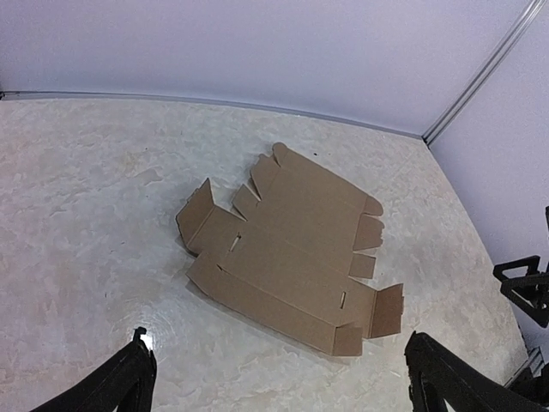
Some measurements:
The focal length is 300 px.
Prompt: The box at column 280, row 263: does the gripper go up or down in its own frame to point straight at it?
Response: down

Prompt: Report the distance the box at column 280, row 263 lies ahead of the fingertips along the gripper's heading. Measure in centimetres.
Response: 28.4

